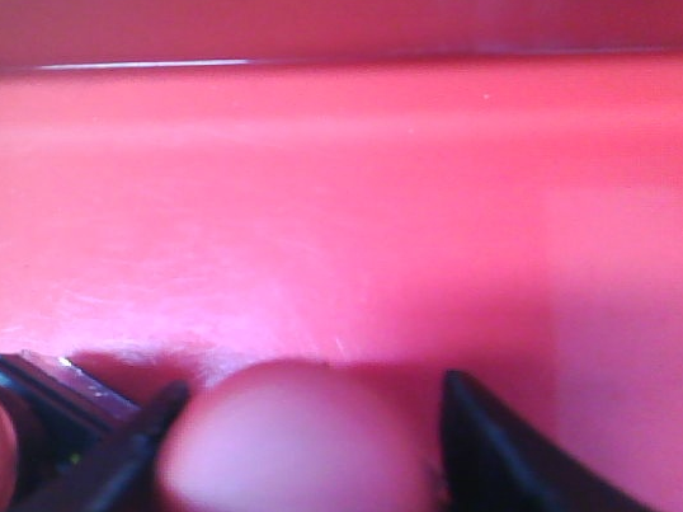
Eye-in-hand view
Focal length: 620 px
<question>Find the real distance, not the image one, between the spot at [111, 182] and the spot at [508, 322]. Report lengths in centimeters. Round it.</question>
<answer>11</answer>
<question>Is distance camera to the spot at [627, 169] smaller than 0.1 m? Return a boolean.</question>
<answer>false</answer>
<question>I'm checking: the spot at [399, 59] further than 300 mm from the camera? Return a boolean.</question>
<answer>false</answer>
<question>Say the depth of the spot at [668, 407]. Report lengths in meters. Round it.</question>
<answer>0.16</answer>
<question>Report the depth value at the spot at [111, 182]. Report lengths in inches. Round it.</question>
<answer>7</answer>
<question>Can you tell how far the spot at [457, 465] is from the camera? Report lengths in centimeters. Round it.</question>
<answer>11</answer>
